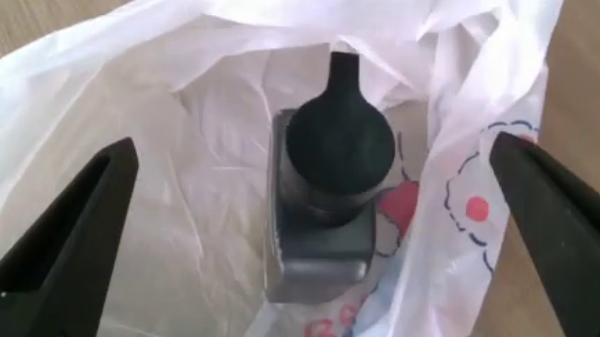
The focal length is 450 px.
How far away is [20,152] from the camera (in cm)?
21.2

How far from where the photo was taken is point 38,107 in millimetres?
211

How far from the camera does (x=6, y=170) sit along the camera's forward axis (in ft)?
0.684

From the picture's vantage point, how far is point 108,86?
23.3 cm

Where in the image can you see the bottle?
(320,218)

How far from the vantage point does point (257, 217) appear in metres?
0.232
